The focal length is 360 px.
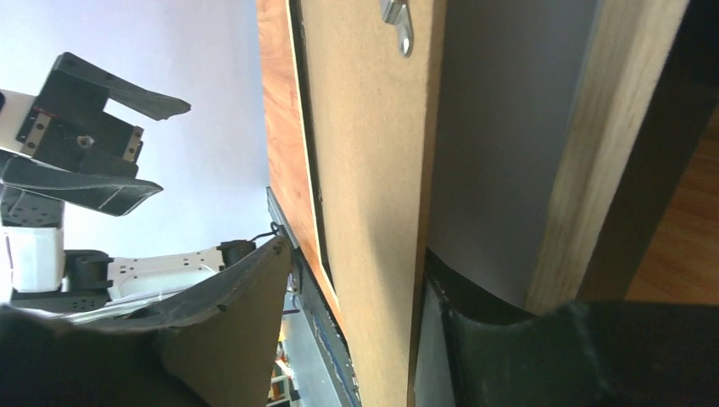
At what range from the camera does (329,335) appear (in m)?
0.58

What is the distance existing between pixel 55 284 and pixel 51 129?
34.3 centimetres

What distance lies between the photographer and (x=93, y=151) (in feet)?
1.23

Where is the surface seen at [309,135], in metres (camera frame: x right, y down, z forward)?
(-0.051, -0.073, 0.399)

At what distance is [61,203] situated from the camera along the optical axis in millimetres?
444

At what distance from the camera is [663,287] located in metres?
0.12

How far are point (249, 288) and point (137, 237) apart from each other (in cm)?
104.8

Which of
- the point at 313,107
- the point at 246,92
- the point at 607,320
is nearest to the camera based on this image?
the point at 607,320

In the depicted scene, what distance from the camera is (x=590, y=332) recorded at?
0.106ft

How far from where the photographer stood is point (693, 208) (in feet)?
0.36

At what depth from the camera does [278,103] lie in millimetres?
725

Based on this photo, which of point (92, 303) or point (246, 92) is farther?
point (246, 92)

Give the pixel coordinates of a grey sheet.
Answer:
[484, 153]

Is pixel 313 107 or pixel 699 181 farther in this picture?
pixel 313 107

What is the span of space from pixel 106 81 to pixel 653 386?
458 mm

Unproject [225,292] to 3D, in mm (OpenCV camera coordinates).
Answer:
(-31, 22, 87)

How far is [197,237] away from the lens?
1034mm

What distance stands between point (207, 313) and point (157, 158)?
967 mm
